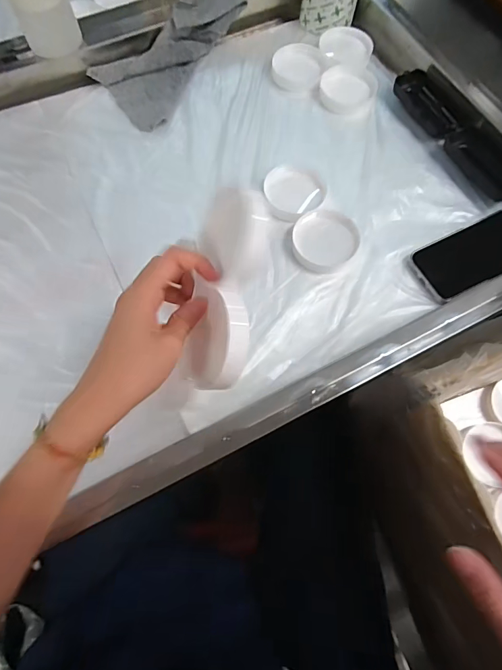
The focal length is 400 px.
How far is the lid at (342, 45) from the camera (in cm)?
58.9
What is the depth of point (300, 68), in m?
0.575
